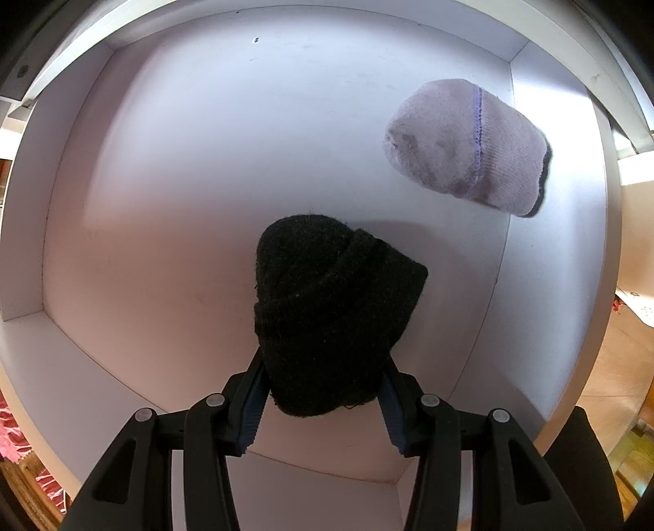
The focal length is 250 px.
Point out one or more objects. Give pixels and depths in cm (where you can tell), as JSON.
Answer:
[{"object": "rolled black sock", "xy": [331, 311], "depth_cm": 8.9}, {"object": "white drawer", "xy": [204, 163], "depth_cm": 12.4}, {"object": "rolled pale lilac sock", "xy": [462, 151]}]

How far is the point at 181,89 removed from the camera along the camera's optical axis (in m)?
0.119

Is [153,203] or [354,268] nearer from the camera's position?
[354,268]

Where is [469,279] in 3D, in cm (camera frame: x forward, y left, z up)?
(12.3, -8.1, 0.1)

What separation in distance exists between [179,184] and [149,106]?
0.085 m

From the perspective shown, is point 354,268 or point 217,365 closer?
point 354,268

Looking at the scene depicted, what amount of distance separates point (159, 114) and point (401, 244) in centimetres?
18.4

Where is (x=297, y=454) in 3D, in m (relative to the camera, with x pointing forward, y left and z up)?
(0.145, 0.016, -0.120)

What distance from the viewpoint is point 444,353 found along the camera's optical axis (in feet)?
0.423

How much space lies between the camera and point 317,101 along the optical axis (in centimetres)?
11.6

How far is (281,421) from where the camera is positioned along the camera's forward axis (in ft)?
0.464

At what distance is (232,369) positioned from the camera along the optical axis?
137 millimetres

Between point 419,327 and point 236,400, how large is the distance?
9.9 centimetres

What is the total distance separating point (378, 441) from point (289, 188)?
0.162 metres

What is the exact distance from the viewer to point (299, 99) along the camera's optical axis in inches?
4.59

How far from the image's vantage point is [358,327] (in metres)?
0.090

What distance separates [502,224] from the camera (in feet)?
0.385

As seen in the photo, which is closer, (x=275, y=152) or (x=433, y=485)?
(x=433, y=485)
